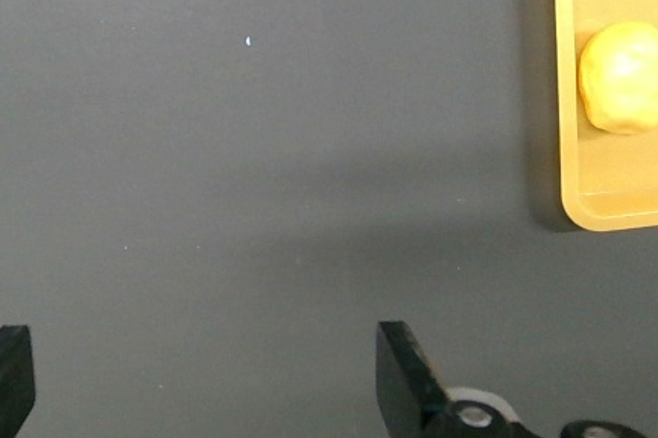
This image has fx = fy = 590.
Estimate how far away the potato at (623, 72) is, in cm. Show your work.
Real span: about 8.7 cm
Opposite edges: (615, 25), (633, 132)
Span in the image = sqrt((633 - 615)^2 + (132 - 25)^2) = 109 px
Depth = focal length * real span / span in the image = 590 * 8.7 / 109 = 47.1 cm
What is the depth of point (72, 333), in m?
0.554
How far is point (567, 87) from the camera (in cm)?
47.9
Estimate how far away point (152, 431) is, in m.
0.569
